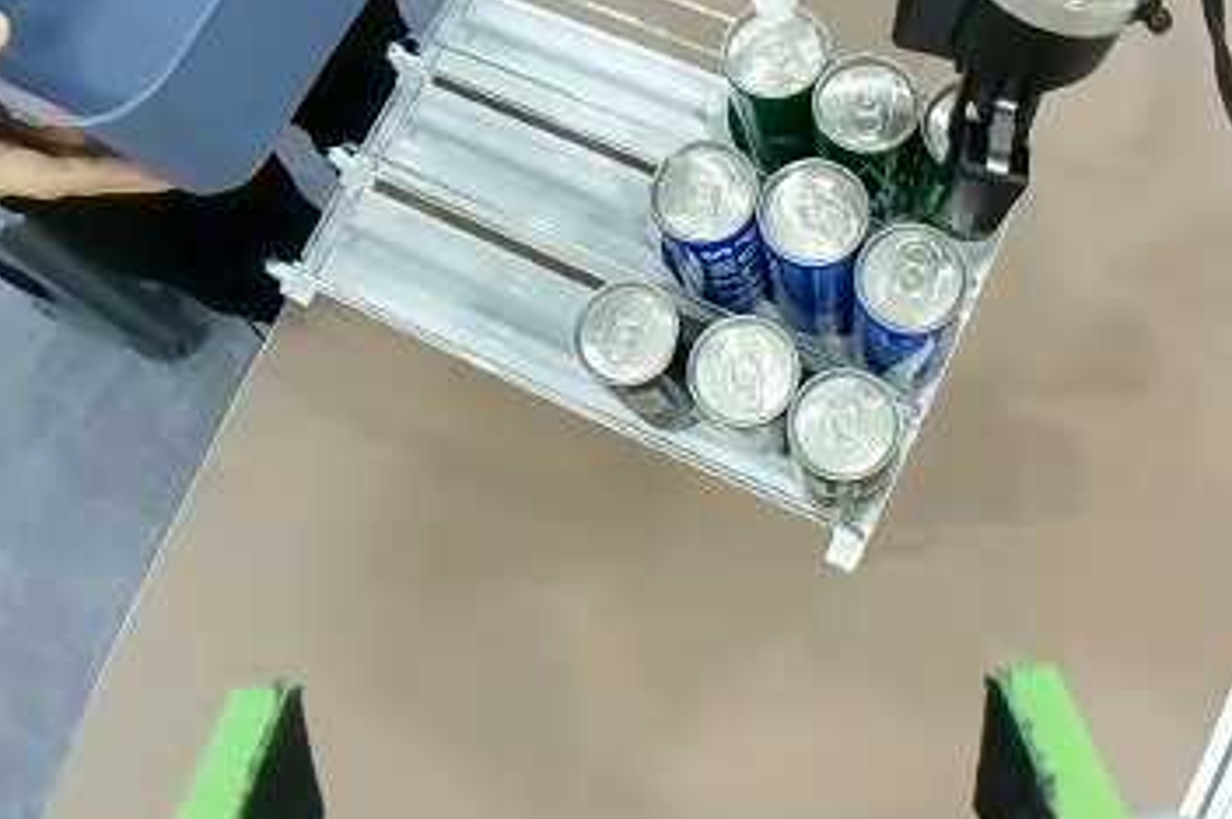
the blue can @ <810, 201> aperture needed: 0.041 m
